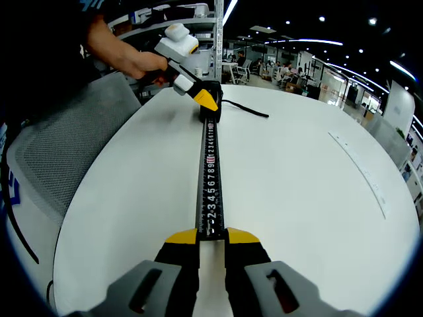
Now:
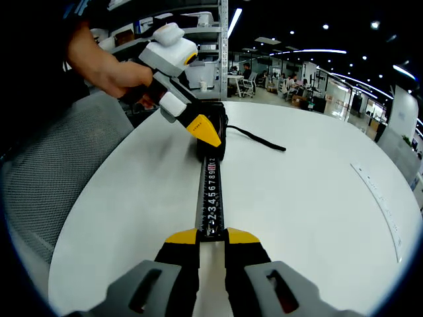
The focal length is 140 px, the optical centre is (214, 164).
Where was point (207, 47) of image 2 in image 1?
[202, 35]
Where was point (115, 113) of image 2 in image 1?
[125, 93]
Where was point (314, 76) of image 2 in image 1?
[309, 65]
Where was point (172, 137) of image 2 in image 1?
[175, 112]
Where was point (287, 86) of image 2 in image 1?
[282, 74]
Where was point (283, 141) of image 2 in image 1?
[268, 113]
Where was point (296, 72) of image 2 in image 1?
[291, 61]
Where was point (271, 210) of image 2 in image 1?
[257, 152]
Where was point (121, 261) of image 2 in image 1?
[141, 191]
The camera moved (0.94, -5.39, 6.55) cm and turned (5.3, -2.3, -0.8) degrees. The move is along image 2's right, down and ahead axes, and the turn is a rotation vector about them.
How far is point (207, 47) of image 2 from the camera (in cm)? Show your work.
In image 1: (202, 35)
Lens distortion: too large to triangulate
Depth: about 159.9 cm
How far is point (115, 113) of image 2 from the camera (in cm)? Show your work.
In image 1: (125, 93)
Lens distortion: too large to triangulate
Depth: about 30.1 cm
